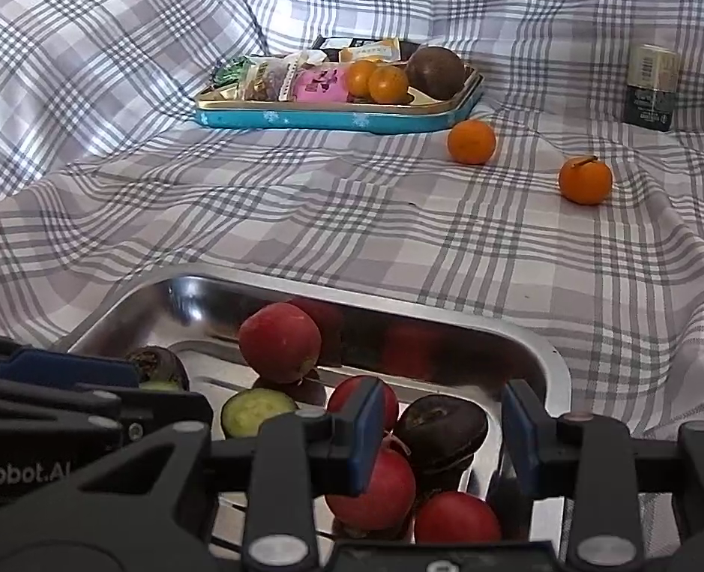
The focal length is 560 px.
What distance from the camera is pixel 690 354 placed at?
0.21 m

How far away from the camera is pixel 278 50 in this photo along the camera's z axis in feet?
2.41

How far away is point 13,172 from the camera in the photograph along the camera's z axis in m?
0.49

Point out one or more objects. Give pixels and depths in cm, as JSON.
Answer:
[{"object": "dark fruit", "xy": [440, 432], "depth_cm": 22.7}]

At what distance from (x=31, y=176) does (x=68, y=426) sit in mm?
514

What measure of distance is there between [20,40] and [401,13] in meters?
0.46

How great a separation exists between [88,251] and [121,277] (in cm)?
5.8

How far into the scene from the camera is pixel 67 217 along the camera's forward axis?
1.328 feet

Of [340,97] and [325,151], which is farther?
[340,97]

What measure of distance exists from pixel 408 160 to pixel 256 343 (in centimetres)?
25.3

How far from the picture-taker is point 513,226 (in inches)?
14.67

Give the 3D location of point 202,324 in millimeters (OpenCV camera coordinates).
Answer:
(-90, 23, 328)

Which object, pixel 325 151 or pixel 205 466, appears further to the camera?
pixel 325 151

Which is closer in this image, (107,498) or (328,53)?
(107,498)

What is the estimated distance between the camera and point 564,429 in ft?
0.32

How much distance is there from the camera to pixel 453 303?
1.007 feet

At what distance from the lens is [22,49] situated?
484mm

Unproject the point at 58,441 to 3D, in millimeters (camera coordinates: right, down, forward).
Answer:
(-58, 30, 95)
